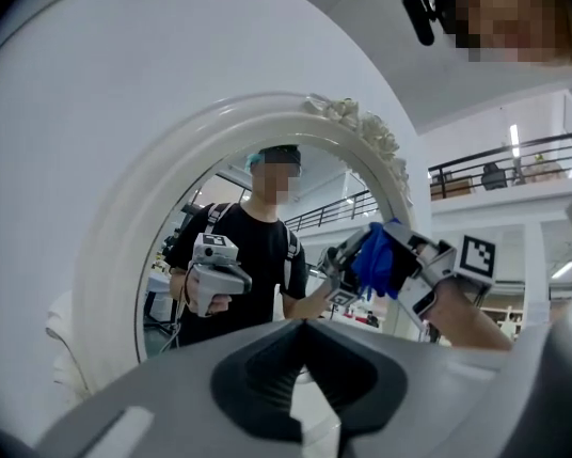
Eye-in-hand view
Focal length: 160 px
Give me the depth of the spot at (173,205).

13.9cm

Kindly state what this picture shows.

The picture shows a person using handheld grippers to hold a blue cloth against a white-framed mirror in a bright indoor space.

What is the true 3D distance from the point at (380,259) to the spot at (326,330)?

21.4cm

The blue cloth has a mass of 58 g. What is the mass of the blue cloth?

58 g

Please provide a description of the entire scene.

A wide-angle view shows a round mirror in an ornate white frame, with a person in a black shirt reflected in it holding handheld gripper devices. On the right, one of the devices is seen directly beside a blue cloth held against the mirror. Behind it is a bright interior with an upper level bordered by a dark railing.

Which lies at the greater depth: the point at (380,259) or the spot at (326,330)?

the point at (380,259)

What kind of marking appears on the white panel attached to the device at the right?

A black and white square marker pattern

